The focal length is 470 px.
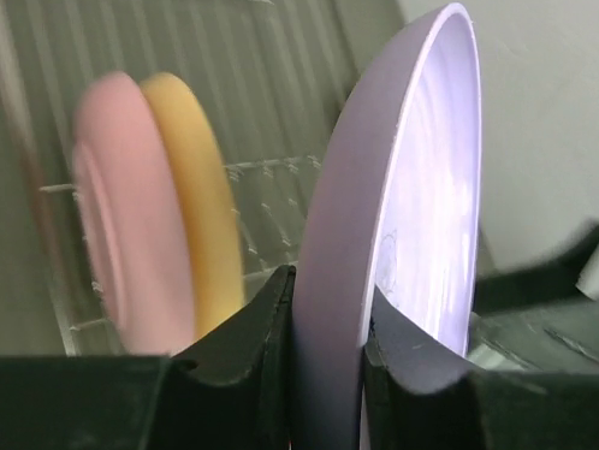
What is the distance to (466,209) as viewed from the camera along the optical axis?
232 millimetres

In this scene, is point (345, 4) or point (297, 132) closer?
point (297, 132)

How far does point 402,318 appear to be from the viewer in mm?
98

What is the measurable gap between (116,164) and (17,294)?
7.53 inches

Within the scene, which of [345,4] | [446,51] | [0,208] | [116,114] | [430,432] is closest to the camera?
[430,432]

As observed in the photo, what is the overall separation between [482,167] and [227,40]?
1.476 ft

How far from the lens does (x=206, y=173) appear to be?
0.244 m

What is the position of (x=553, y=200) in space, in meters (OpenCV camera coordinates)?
(0.376, -0.036, 0.675)

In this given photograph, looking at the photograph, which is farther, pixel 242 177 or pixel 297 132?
pixel 297 132

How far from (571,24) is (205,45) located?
1.563 ft

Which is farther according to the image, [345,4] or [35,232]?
[345,4]

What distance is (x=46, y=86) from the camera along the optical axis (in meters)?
0.407

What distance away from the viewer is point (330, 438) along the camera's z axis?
8.7 centimetres

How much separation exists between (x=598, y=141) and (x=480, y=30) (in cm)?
23.5

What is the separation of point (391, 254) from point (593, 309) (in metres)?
0.127

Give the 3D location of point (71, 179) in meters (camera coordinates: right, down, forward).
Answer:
(-0.193, -0.038, 0.404)

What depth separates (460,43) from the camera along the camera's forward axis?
16.4 cm

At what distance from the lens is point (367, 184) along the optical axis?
9.1cm

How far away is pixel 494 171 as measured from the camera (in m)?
0.731

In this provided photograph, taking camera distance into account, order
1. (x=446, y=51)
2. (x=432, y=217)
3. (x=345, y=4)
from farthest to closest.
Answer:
(x=345, y=4), (x=432, y=217), (x=446, y=51)

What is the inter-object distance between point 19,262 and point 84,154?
154 millimetres

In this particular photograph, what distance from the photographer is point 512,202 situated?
0.723 m

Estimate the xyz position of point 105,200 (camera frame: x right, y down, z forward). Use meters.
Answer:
(-0.104, -0.013, 0.255)
